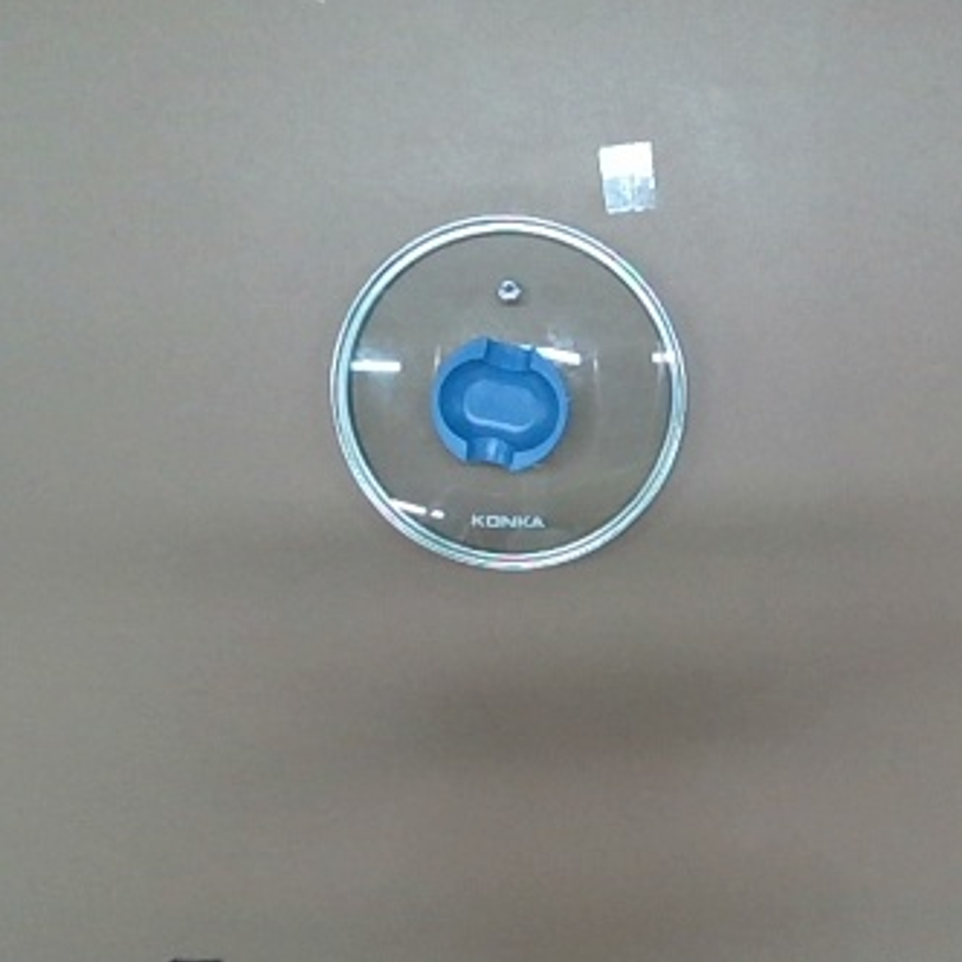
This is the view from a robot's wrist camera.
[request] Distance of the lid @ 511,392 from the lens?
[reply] The depth is 51.9 cm.
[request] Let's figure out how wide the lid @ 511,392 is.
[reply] I'd say 16.9 cm.
